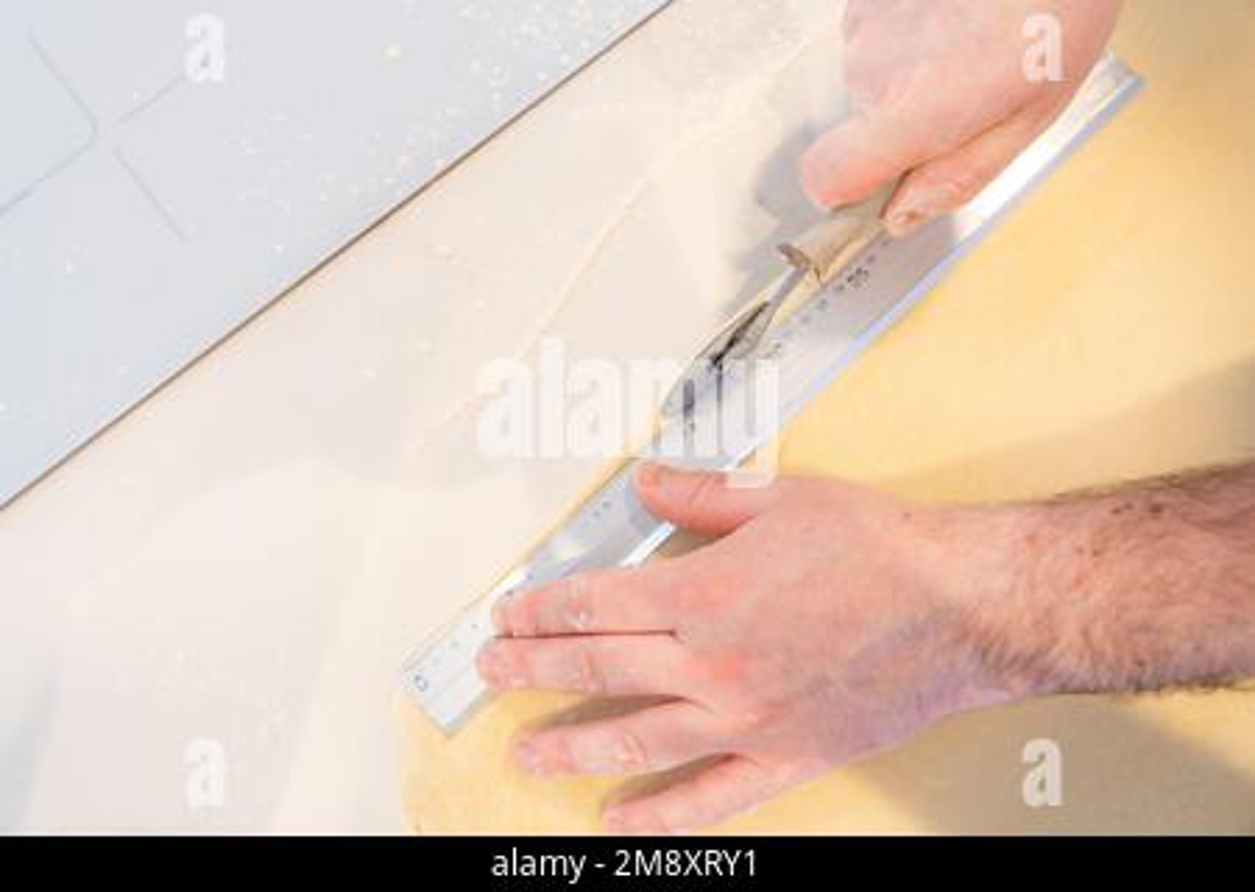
Operator: At what distance from the camera does the metal ruler located at (793, 391) appear (centimeters)? Roughly is fine.
Robot: The depth is 62 cm.
Operator: Estimate the physical length of the metal ruler located at (793, 391) from the picture. Answer in centimeters. Roughly is fine.
Robot: 32 cm, roughly.
